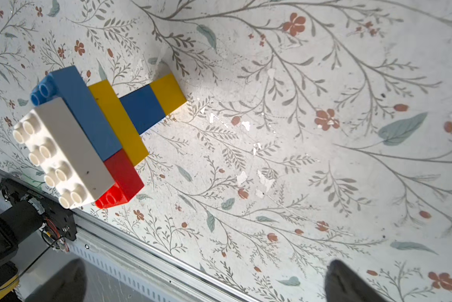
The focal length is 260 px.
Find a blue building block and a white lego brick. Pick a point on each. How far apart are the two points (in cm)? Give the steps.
Blue building block: at (140, 102), depth ~ 21.9 cm
White lego brick: at (48, 129), depth ~ 15.4 cm
Difference in the image plane ~ 4.3 cm
Depth difference = 21.9 - 15.4 = 6.5 cm
Total distance = sqrt(difference in the image plane**2 + depth difference**2) = sqrt(4.3**2 + 6.5**2) = 7.8 cm
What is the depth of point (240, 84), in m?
0.24
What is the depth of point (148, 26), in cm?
25.6
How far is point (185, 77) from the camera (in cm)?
25.9
